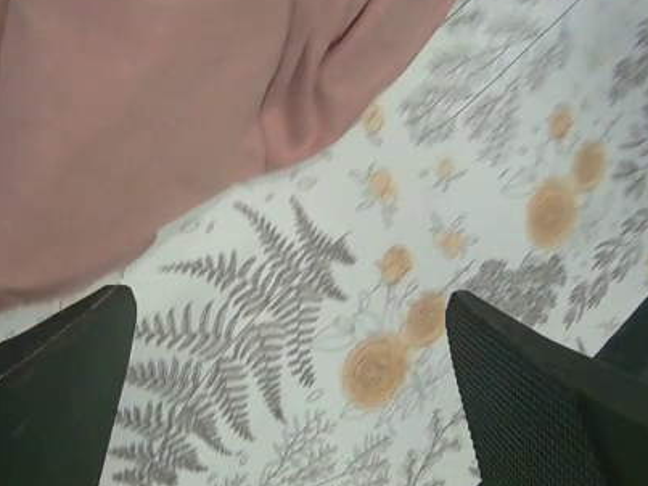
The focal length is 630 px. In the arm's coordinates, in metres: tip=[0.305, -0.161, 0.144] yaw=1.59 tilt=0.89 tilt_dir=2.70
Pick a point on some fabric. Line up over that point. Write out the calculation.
Fabric: at (58, 36)
Spot straight below the gripper: (139, 238)
Offset right in the picture ≈ -0.040 m
Offset up in the picture ≈ 0.067 m
Picture right, in the arm's axes = (cos(yaw), sin(yaw)) = (cos(1.59), sin(1.59)) = (-0.019, 1.000)
Picture up, in the arm's axes = (-sin(yaw), cos(yaw)) = (-1.000, -0.019)
Move = offset right * picture right + offset up * picture up = -0.040 * (-0.019, 1.000) + 0.067 * (-1.000, -0.019) = (-0.066, -0.041) m
Target = tip + move = (0.305, -0.161) + (-0.066, -0.041) = (0.239, -0.202) m
Distance to move = sqrt((-0.066)^2 + (-0.041)^2) = 0.078 m
Lined up already (within 0.02 m)? 0.078 >= 0.02, so no
